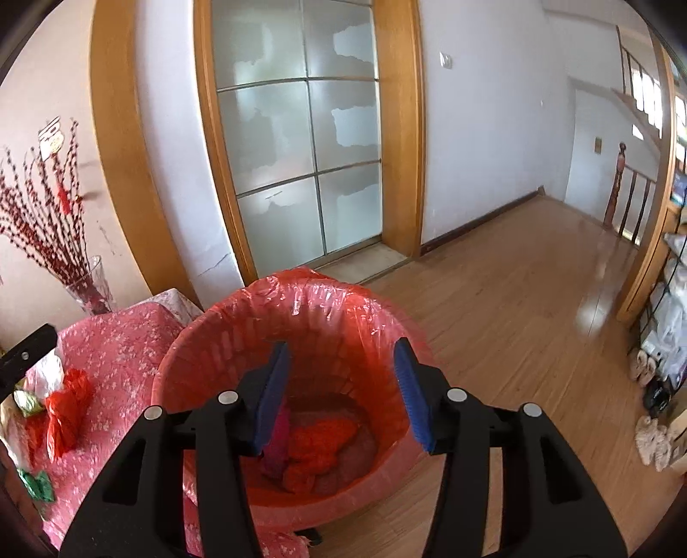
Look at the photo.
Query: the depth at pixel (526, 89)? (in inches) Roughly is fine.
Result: 60 in.
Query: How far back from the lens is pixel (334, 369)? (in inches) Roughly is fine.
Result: 16 in.
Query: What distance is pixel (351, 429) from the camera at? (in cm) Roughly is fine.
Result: 41 cm.
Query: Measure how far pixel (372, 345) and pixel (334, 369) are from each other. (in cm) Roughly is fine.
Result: 12 cm.
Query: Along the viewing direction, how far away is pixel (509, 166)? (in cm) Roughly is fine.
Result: 187 cm.
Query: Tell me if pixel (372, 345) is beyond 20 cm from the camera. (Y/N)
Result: Y.
